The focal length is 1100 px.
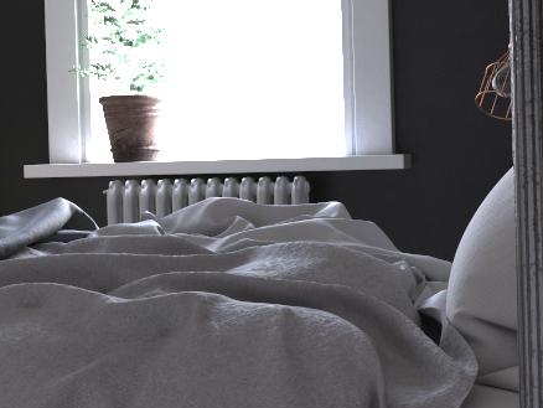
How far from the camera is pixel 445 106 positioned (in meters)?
5.48

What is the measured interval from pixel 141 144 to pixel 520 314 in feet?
16.0

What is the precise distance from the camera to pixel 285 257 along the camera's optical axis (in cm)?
217

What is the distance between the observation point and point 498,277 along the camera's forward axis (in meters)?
1.68

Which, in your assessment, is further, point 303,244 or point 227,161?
point 227,161

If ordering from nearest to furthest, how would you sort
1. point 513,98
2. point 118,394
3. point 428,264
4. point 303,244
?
point 513,98 → point 118,394 → point 303,244 → point 428,264

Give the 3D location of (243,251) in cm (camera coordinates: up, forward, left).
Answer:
(-10, 233, 6)

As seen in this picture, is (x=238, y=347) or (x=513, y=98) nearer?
(x=513, y=98)

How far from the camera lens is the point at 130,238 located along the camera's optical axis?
2.54 m

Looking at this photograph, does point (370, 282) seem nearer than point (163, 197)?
Yes

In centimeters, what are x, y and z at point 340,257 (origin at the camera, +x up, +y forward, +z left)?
(-10, 208, -13)

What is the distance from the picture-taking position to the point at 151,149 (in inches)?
221

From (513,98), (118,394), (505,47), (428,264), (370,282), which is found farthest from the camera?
(505,47)

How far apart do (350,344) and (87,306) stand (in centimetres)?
46

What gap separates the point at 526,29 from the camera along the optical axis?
77 centimetres

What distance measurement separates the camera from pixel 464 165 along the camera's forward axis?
5.47 m

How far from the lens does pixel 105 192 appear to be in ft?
18.5

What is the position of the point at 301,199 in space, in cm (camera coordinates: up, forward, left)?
(3, 538, -15)

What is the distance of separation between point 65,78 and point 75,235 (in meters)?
2.92

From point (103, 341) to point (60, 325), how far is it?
0.09 meters

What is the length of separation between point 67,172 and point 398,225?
172 cm

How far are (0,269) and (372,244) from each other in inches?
36.5

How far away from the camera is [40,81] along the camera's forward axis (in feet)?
19.7
